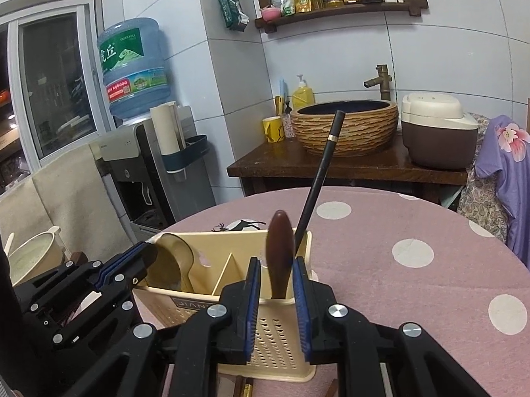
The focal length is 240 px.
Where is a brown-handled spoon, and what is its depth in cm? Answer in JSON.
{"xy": [279, 247], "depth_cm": 12.4}
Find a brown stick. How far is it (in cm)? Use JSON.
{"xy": [331, 390], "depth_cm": 18.5}
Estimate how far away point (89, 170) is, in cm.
79.8
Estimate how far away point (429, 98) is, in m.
0.510
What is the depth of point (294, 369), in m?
0.191
